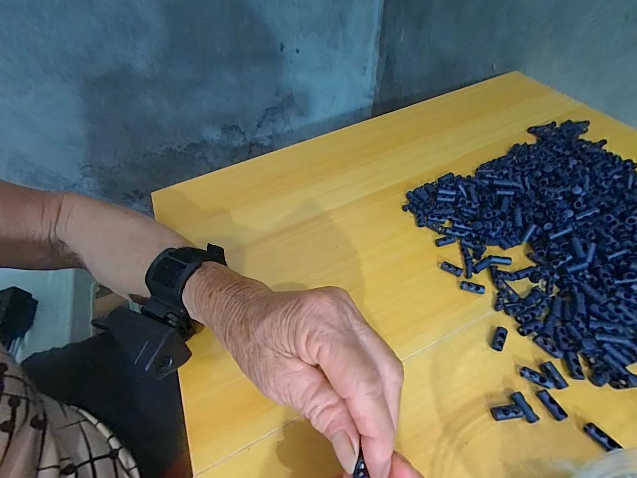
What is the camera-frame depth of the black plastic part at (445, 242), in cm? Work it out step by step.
Edge pixels: (434, 244), (456, 238)
Physical span across the line of sight ≈ 2.2 cm
Span in pixels = √((456 - 434)² + (244 - 238)²) = 23 px
Focal length ≈ 280 px
Distance from the camera = focal length · physical span / span in pixels = 280 · 2.2 / 23 = 26.8 cm
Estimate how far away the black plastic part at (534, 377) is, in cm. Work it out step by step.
Edge pixels: (518, 370), (554, 386)
Physical span across the line of sight ≈ 2.8 cm
Span in pixels = √((554 - 518)² + (386 - 370)²) = 39 px
Distance from the camera = focal length · physical span / span in pixels = 280 · 2.8 / 39 = 20.1 cm
